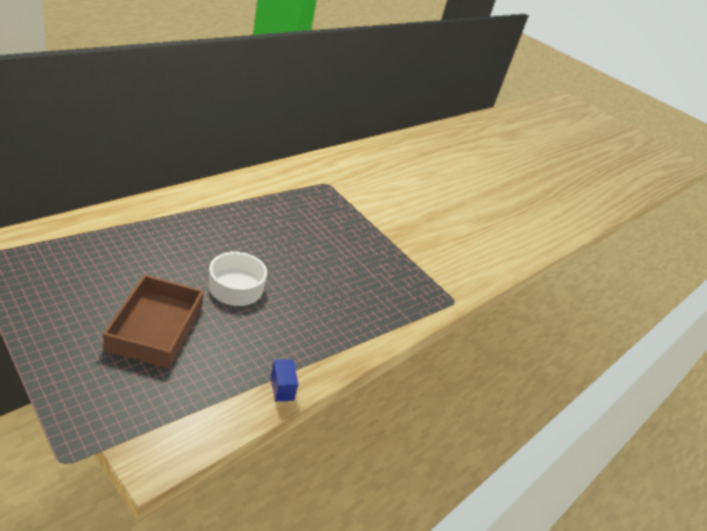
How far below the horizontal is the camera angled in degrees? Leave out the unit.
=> 37
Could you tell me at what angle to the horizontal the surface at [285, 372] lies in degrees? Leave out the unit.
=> 1
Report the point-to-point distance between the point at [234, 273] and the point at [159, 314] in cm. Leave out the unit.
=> 14.6
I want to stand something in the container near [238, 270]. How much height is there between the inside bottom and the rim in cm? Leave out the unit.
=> 3.1
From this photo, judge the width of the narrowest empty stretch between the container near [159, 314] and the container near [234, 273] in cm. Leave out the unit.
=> 2.6
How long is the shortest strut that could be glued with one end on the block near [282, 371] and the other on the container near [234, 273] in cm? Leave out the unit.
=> 14.1
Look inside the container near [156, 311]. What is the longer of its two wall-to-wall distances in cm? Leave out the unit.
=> 12.1
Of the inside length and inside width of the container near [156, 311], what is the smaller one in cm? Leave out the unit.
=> 8.3
